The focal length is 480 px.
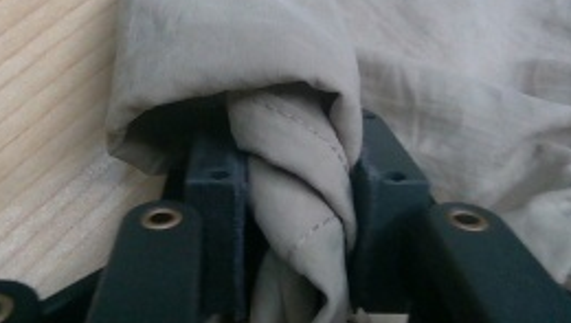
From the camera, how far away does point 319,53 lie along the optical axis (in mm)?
79

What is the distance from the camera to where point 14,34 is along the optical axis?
0.112 metres

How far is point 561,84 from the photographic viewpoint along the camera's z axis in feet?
0.389

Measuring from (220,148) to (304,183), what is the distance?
0.052 ft

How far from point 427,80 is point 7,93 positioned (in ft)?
0.311

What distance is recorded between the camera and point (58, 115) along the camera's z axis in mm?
106

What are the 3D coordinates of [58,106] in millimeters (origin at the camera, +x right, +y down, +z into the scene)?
(-54, -13, 107)

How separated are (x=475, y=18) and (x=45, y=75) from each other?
0.106m

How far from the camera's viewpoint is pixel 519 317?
0.056 m

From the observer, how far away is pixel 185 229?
6.9 centimetres

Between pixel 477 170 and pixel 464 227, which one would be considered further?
pixel 477 170

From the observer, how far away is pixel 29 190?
0.317ft

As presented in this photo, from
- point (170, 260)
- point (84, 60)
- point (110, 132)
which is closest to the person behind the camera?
point (170, 260)

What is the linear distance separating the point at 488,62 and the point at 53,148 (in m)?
0.103

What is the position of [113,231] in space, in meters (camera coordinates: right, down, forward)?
(-0.036, 0.015, 0.098)

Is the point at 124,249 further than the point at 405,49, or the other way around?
the point at 405,49

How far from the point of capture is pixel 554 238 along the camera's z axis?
9.6 centimetres

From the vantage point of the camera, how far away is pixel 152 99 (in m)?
0.077

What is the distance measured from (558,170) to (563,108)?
14 mm

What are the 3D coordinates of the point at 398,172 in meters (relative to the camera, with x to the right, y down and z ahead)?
(0.018, 0.002, 0.078)

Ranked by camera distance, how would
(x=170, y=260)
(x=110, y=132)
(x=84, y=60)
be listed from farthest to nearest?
(x=84, y=60), (x=110, y=132), (x=170, y=260)

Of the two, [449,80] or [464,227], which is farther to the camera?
[449,80]
